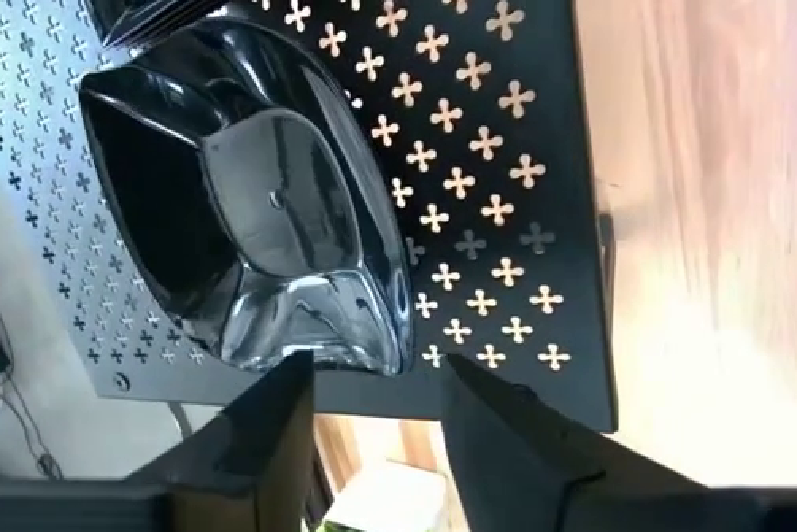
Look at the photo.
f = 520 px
<question>For alignment with the glossy black dish at pixel 250,207, what lateral step should the arm take? No need to be exact.</question>
<answer>3 cm to the left.</answer>
<question>Along the approach axis, how far is the glossy black dish at pixel 250,207 ahead of the jaws? No need to be exact.</question>
<answer>4 cm.</answer>
<question>Which direction along the image's vertical axis must the gripper shift to point at the glossy black dish at pixel 250,207?</question>
<answer>Up.</answer>
